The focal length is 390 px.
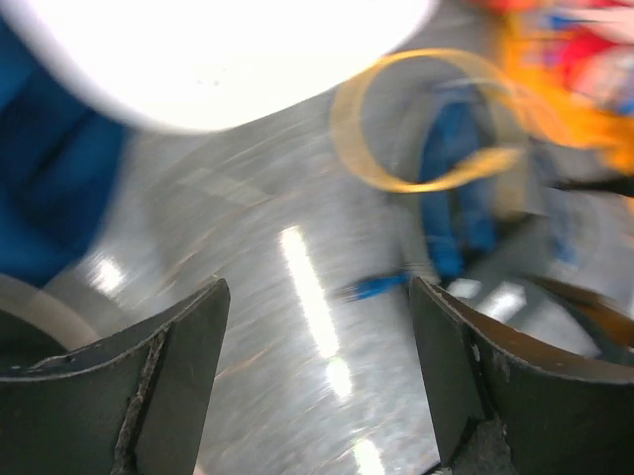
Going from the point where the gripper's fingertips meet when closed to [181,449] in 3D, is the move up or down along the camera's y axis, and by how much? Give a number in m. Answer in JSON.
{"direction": "down", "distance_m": 0.037}

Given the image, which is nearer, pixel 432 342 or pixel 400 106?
pixel 432 342

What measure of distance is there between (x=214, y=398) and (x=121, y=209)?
0.515 ft

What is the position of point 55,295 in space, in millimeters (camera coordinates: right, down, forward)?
(-178, 38, 256)

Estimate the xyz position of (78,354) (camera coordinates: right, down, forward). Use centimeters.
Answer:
(-5.0, 2.4, 7.9)

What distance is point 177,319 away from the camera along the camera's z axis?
0.330ft

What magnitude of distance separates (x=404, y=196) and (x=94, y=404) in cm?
32.0

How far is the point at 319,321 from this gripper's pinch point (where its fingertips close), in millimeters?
186

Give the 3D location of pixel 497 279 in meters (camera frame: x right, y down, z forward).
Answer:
(0.158, 0.037, 0.348)

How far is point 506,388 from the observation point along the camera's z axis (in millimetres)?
73

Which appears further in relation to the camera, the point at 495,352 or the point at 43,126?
the point at 43,126

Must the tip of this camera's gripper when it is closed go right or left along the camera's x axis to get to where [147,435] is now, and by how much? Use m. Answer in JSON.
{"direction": "left", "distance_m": 0.035}

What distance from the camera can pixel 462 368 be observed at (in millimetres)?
95

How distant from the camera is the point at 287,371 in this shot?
0.318 metres

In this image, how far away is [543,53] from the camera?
39.2 cm

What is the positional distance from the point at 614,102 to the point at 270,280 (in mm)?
413

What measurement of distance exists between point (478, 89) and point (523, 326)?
24.0cm

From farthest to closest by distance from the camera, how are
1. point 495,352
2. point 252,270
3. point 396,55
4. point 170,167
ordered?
point 396,55 → point 252,270 → point 170,167 → point 495,352

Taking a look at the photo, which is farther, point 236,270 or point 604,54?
point 604,54

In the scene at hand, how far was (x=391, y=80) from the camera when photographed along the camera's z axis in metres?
0.349

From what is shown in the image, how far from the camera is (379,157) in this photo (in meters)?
0.347

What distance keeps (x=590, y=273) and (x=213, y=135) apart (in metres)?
0.451

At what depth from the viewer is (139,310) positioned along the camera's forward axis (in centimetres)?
27.5

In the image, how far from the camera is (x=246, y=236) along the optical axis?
0.303 metres

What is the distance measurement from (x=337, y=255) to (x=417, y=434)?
19.4cm

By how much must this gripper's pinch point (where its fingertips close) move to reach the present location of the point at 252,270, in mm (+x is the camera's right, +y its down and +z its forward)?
(-54, 6, 157)

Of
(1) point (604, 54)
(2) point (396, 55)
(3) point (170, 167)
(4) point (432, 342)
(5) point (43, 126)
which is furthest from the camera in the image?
(1) point (604, 54)
